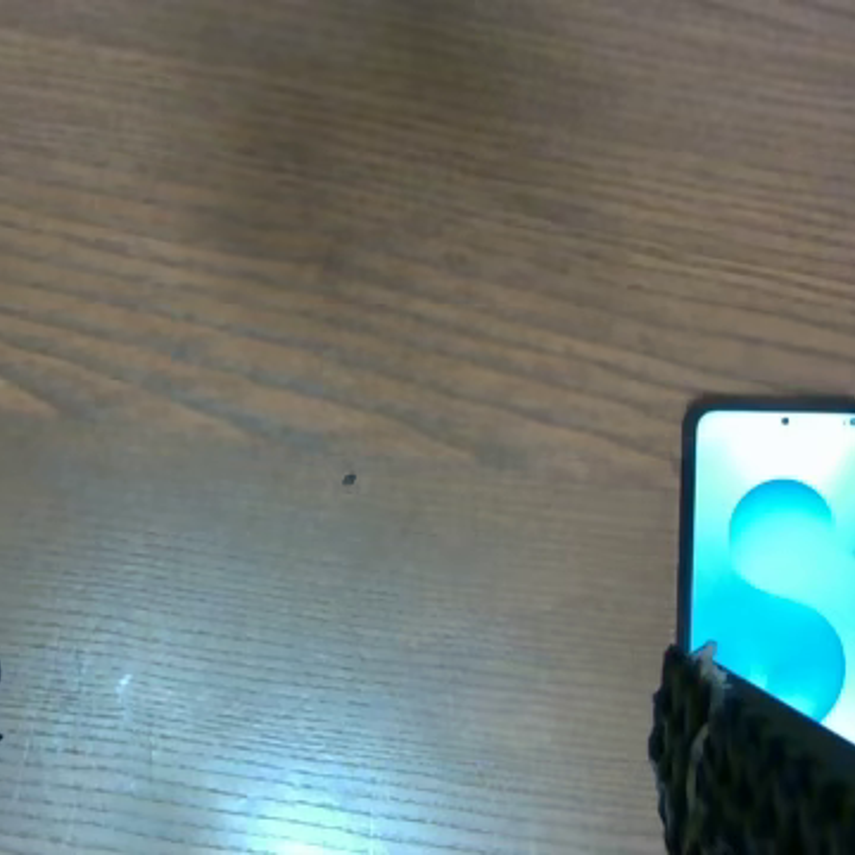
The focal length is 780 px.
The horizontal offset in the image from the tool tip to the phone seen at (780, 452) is 176 mm right.
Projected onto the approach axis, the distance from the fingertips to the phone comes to 195 mm.
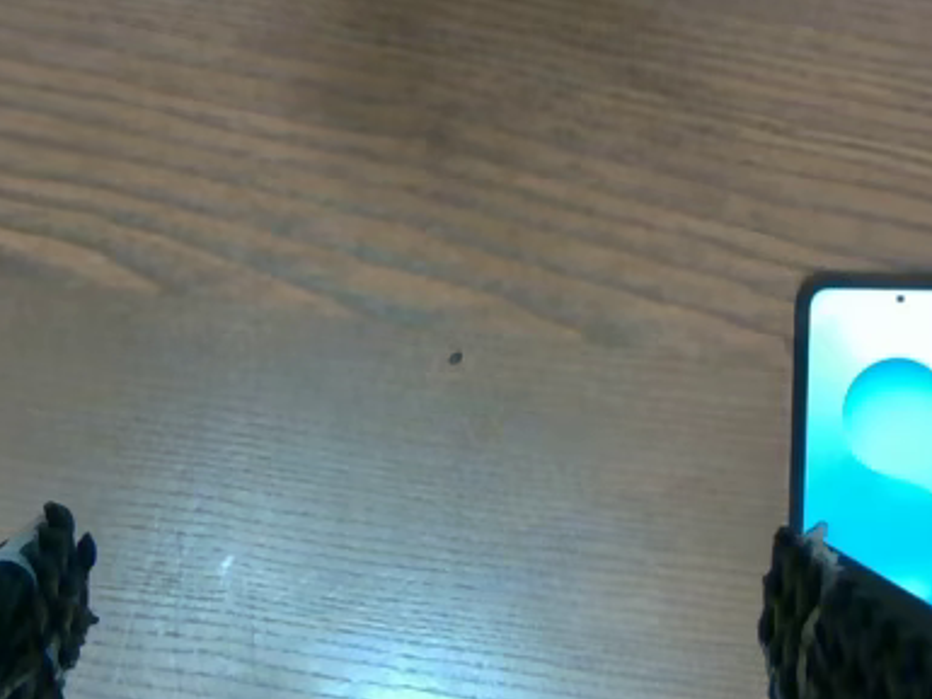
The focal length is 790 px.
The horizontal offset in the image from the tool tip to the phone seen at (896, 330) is 178 mm right.
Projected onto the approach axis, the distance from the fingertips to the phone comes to 195 mm.
